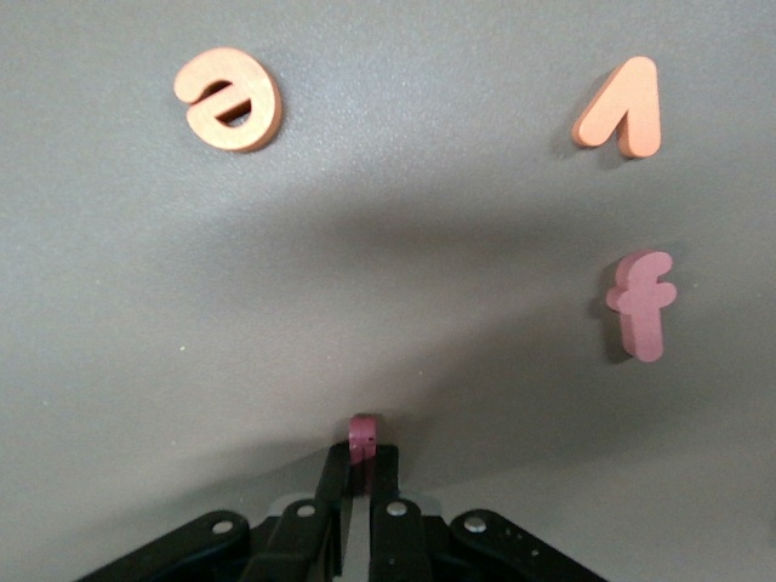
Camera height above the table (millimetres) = 139
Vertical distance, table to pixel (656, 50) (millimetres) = 0
